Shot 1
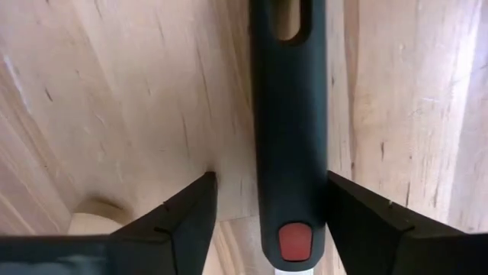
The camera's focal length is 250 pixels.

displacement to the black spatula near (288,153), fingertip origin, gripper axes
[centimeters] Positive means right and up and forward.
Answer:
0.2, 2.3, -2.2
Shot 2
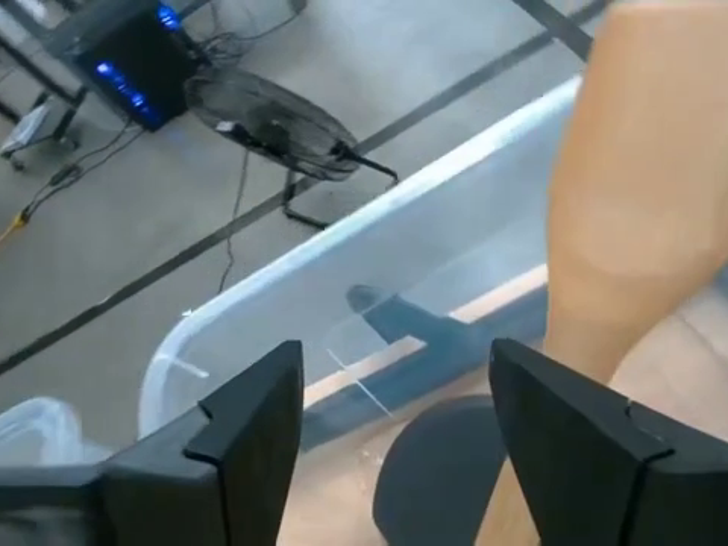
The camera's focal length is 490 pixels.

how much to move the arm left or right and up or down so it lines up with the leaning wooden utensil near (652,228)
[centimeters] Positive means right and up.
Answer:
8.2, 1.5
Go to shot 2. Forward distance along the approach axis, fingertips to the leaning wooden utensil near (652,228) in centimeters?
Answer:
5.4
